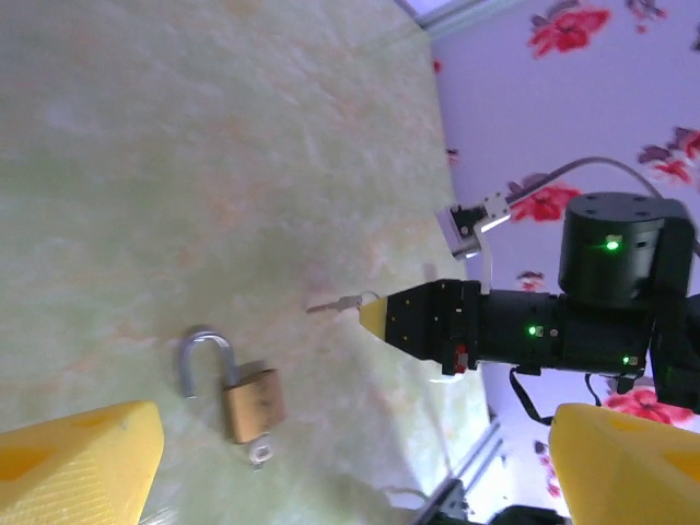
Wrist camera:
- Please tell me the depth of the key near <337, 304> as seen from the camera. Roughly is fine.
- Approximately 17 inches
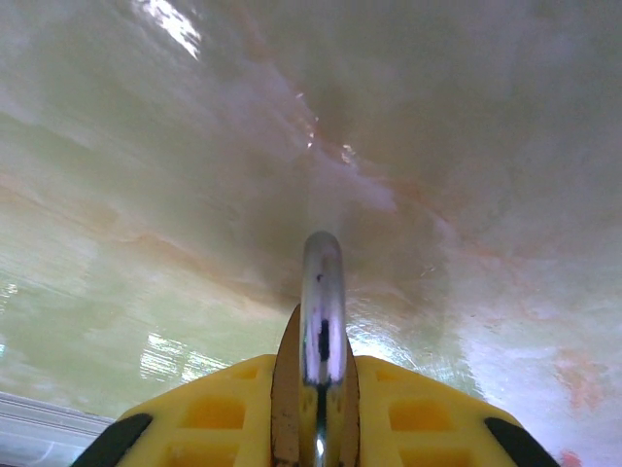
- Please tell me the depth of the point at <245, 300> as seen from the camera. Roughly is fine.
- Approximately 4 inches
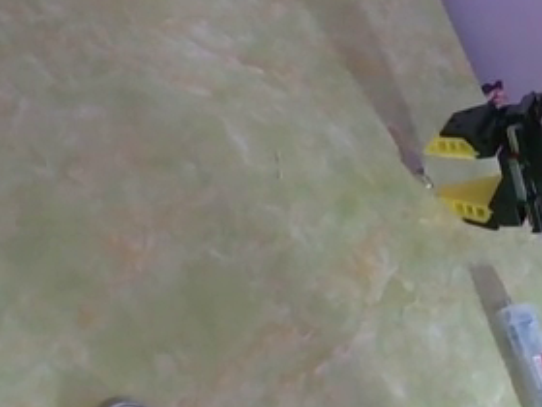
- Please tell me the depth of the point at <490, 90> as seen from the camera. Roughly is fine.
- Approximately 35 inches
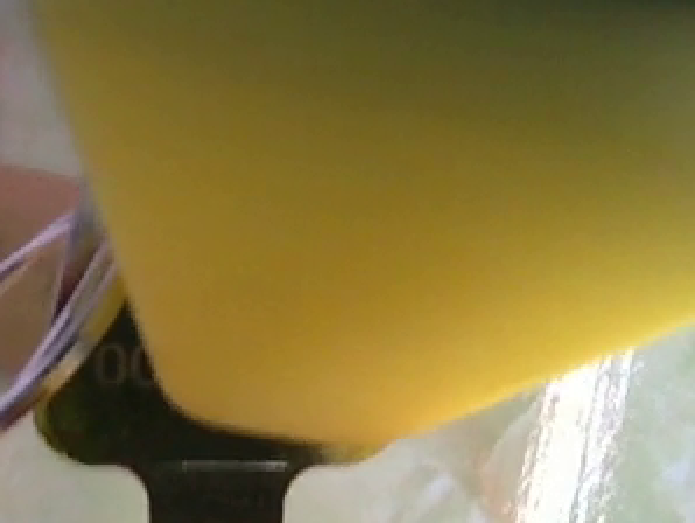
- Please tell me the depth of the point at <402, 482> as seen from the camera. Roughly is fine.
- Approximately 9 inches
